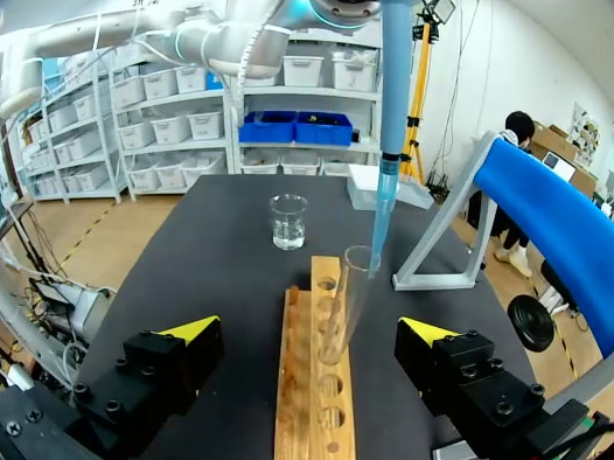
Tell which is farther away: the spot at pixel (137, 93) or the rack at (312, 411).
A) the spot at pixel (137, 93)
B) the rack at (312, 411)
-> A
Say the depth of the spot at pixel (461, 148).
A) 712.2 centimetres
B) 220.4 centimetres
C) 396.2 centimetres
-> B
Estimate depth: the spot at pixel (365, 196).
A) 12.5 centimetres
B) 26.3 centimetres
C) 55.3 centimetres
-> C
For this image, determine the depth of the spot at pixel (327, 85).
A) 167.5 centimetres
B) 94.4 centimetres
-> A
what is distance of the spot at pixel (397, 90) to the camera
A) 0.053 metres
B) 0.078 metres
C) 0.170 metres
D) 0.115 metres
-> B
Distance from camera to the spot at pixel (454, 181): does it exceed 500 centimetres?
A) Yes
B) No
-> B
